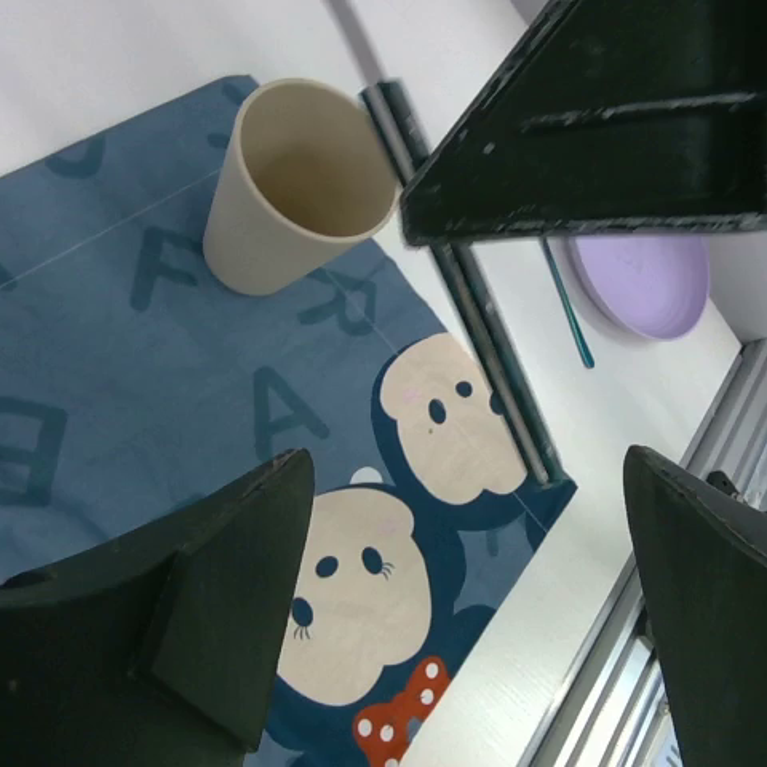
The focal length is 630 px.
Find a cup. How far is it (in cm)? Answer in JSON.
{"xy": [294, 184], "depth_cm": 38.2}
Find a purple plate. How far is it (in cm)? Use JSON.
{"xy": [641, 280], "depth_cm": 63.9}
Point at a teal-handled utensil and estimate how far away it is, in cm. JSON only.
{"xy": [569, 312], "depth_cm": 57.2}
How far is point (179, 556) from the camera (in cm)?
8.4
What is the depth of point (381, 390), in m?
0.444
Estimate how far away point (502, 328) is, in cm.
16.7
